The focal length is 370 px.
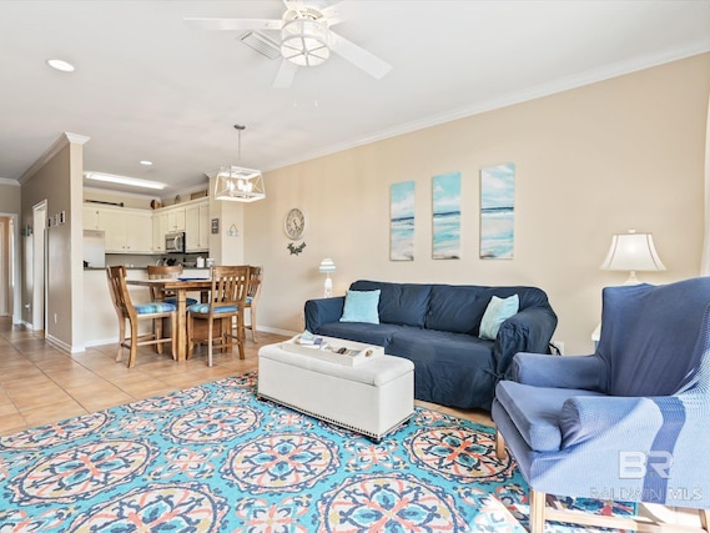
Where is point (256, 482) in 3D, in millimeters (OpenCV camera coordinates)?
(-480, 1047, 1794)

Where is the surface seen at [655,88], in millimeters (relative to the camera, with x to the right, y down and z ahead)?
(2224, -1322, 2829)

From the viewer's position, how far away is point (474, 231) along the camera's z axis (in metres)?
3.71

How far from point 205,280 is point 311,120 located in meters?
2.17

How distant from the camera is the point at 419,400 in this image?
297 cm

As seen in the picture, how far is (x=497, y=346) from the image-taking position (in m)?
2.60

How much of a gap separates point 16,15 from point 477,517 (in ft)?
12.4

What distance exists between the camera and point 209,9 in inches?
87.7

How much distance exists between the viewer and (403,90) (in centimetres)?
335

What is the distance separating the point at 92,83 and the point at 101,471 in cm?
302

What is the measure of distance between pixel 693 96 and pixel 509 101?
50.3 inches

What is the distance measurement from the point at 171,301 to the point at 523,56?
4.35m

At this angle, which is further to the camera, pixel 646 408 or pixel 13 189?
pixel 13 189

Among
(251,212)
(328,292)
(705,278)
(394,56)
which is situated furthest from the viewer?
(251,212)

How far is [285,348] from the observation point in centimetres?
280

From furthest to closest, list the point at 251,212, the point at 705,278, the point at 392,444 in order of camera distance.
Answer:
the point at 251,212
the point at 392,444
the point at 705,278

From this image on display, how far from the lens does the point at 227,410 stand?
268cm

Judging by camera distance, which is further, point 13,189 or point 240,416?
point 13,189

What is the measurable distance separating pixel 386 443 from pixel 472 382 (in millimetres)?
840

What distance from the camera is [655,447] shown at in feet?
4.47

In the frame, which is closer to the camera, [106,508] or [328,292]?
[106,508]

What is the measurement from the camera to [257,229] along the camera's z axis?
605 cm

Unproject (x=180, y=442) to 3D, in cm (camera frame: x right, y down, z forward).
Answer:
(-104, 105, 219)
